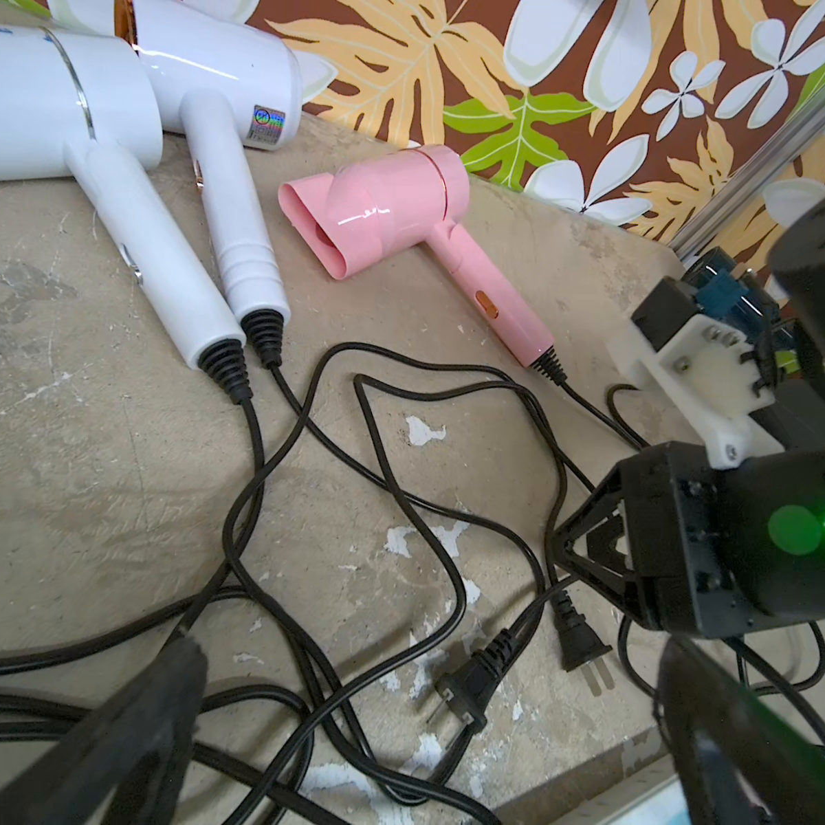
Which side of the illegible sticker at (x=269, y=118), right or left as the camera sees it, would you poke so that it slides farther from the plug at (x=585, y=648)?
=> Right
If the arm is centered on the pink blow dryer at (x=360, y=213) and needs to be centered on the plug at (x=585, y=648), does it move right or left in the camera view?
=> Right
